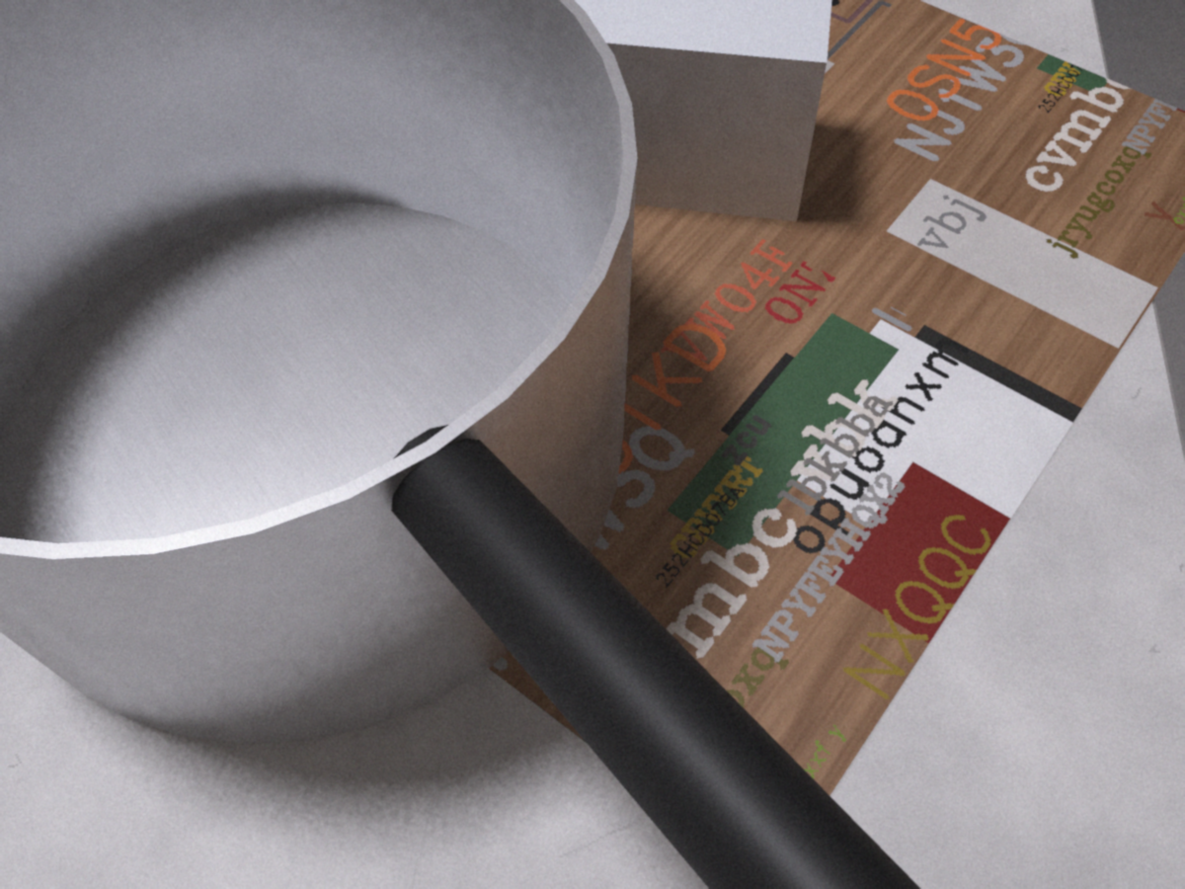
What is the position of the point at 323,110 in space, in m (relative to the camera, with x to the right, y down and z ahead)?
(-0.086, -0.107, 0.357)

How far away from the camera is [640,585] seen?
0.314 metres

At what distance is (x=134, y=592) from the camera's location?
0.207 meters

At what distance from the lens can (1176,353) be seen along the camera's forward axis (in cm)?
124.5

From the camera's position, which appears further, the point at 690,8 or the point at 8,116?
the point at 690,8

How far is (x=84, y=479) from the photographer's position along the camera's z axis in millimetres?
332

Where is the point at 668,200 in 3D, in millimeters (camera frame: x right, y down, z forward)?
(26, -85, 388)

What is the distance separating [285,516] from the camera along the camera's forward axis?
0.197 meters

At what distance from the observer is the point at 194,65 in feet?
1.104

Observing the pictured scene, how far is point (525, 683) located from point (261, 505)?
9.6 centimetres

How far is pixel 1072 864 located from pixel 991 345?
159mm

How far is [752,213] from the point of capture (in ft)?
1.270

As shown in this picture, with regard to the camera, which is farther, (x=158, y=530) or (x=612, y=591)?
(x=158, y=530)

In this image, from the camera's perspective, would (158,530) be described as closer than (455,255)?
Yes

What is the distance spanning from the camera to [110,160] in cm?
34.5

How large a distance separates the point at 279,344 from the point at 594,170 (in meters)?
0.126

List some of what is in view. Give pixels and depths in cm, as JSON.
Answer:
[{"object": "block", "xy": [720, 98], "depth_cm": 34.8}]

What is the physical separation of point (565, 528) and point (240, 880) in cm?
14.7
